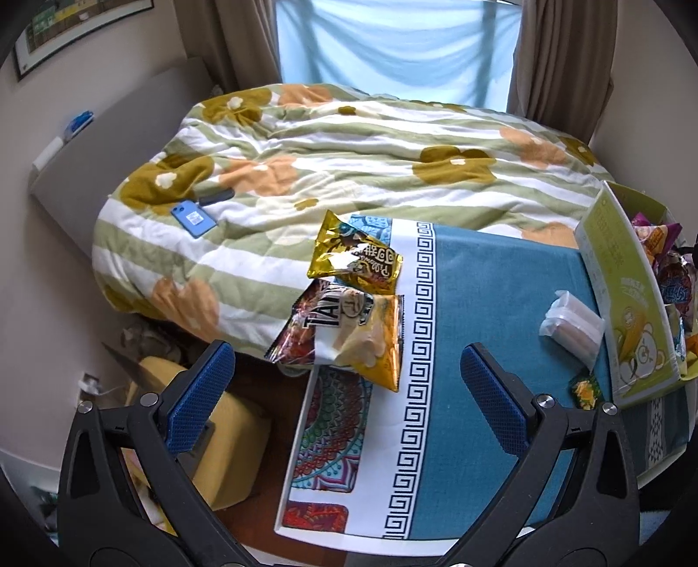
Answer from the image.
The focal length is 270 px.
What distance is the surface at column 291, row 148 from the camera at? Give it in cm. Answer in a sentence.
The estimated depth of the surface at column 291, row 148 from the camera is 85.7 cm.
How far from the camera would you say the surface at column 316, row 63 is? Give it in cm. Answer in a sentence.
Measured from the camera, the surface at column 316, row 63 is 113.7 cm away.
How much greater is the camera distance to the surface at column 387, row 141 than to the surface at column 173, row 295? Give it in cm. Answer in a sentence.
In this image, the surface at column 387, row 141 is behind the surface at column 173, row 295 by roughly 19.9 cm.
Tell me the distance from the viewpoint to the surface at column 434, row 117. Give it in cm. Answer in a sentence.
The surface at column 434, row 117 is at a depth of 88.0 cm.
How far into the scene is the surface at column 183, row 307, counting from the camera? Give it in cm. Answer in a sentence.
The surface at column 183, row 307 lies at roughly 59.6 cm from the camera.
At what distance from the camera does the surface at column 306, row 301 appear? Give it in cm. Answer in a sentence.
Along the camera's viewing axis, the surface at column 306, row 301 is 24.9 cm out.
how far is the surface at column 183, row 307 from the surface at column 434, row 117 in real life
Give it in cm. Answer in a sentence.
As the crow flies, the surface at column 434, row 117 to the surface at column 183, row 307 is 105.1 cm.
